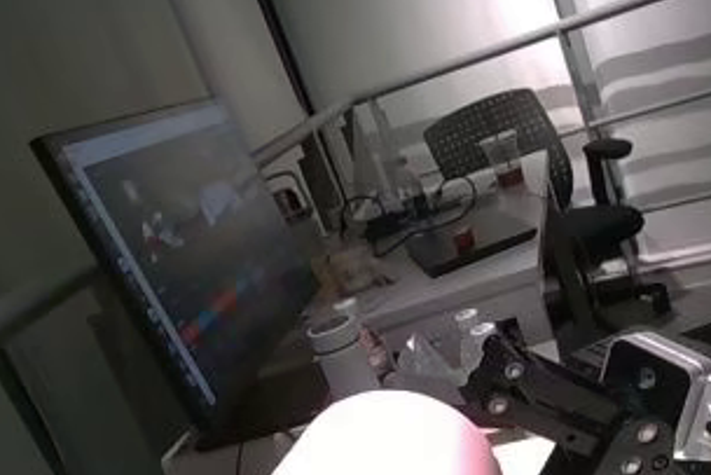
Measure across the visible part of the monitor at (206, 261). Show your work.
Physical size ≈ 35.8 cm
Endpoints: (124, 120), (263, 358)
Apparent size = √((263 − 124)² + (358 − 120)²) = 276 px
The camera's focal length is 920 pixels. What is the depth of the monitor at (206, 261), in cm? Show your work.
Distance = focal length × physical size / apparent size = 920 × 35.8 / 276 = 119.3 cm
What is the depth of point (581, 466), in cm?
25.1
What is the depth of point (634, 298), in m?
3.473
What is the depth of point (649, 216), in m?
3.576
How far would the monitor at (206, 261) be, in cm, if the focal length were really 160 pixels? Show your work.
Distance = focal length × physical size / apparent size = 160 × 35.8 / 276 = 20.8 cm
